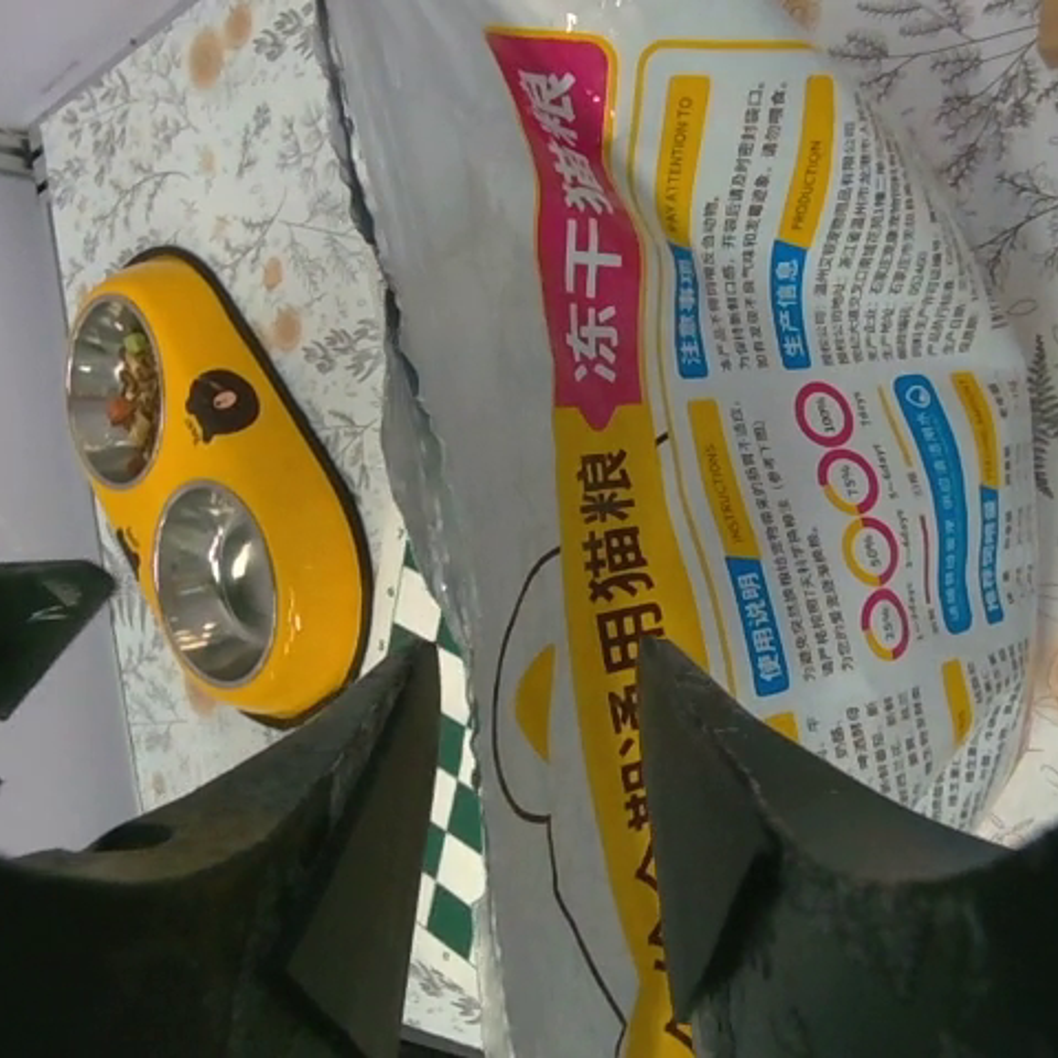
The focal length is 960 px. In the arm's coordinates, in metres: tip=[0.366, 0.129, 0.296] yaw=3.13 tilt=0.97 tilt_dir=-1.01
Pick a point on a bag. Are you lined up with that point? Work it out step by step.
Bag: at (710, 439)
Where the gripper would land if lowered straight down: (815, 574)
Error right in the image ≈ -0.020 m
Error up in the image ≈ 0.033 m
Image right, in the arm's axes = (cos(yaw), sin(yaw)) = (cos(3.13), sin(3.13)) = (-1.000, 0.012)
Image up, in the arm's axes = (-sin(yaw), cos(yaw)) = (-0.012, -1.000)
Move = error right × image right + error up × image up = -0.020 × (-1.000, 0.012) + 0.033 × (-0.012, -1.000) = (0.020, -0.033) m
Target = tip + move = (0.366, 0.129) + (0.020, -0.033) = (0.386, 0.096) m
Distance to move = √(0.020² + (-0.033)²) = 0.039 m
Lined up (within 0.02 m)? 0.039 ≥ 0.02, so no
